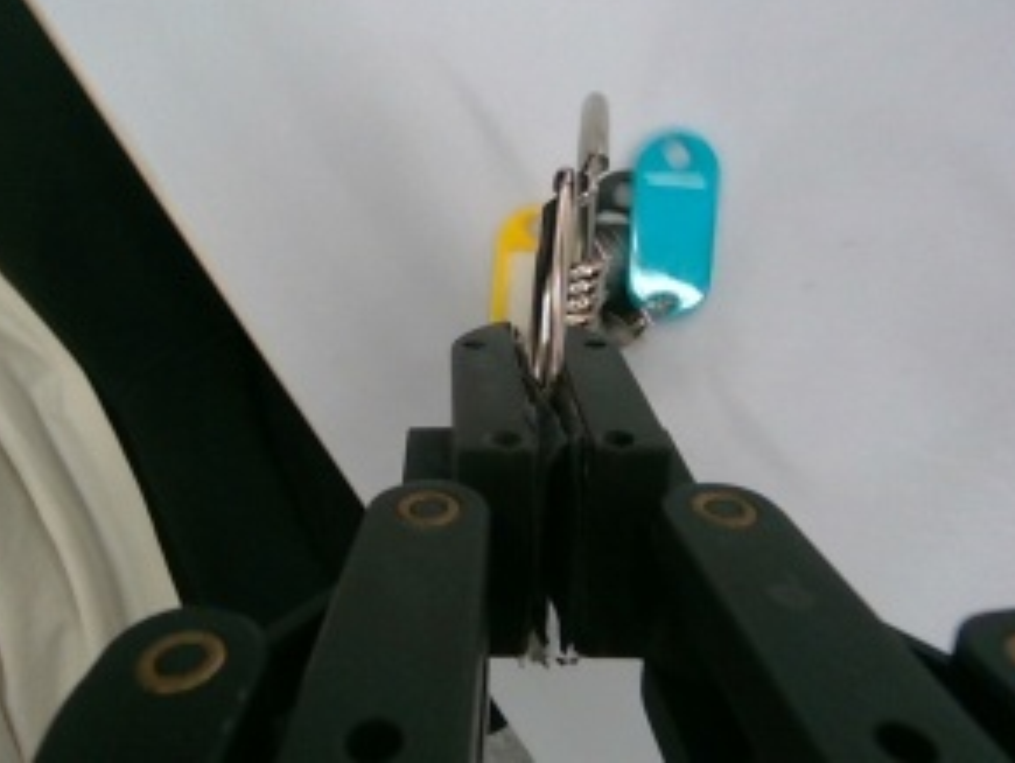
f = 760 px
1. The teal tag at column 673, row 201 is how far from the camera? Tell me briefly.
It's about 18.6 cm away.
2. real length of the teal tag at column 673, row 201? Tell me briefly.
It's 4.7 cm long.
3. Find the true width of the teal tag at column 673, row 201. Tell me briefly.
roughly 2.1 cm
